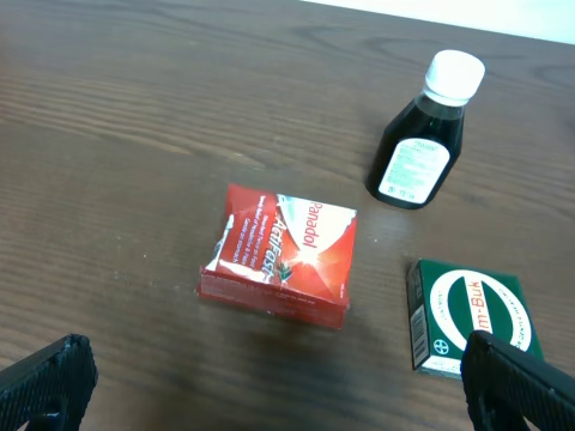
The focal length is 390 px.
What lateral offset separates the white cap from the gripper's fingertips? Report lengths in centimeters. right by 11.0cm
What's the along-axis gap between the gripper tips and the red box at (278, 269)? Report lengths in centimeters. 11.1cm
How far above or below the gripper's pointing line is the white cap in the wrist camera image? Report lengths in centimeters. up by 4.9cm
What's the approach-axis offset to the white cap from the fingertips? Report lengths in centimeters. 17.0cm
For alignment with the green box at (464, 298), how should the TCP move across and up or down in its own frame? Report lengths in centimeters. right by 11.2cm, down by 6.8cm
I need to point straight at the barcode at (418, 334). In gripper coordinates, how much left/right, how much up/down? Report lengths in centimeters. right by 8.5cm, down by 8.5cm
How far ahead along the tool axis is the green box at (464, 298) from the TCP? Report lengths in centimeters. 10.8cm
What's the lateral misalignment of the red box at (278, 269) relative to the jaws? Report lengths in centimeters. right by 0.6cm
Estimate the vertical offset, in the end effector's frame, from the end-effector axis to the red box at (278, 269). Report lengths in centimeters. down by 5.0cm
